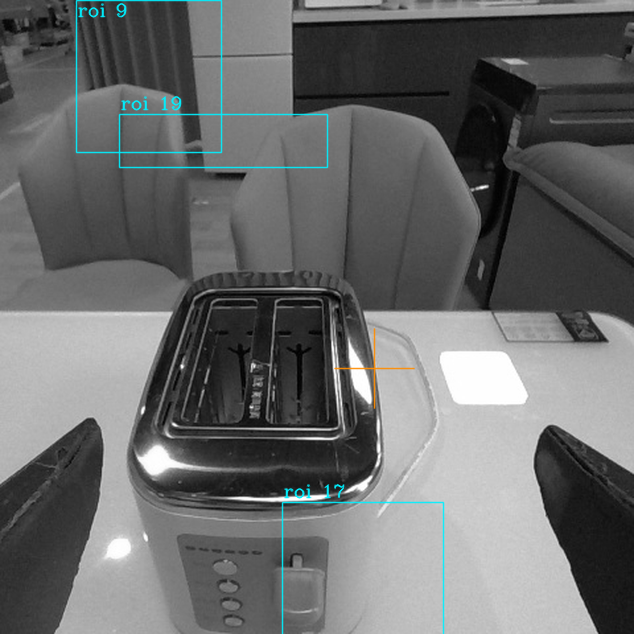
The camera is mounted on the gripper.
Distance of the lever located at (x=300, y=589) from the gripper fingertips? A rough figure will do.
238 millimetres

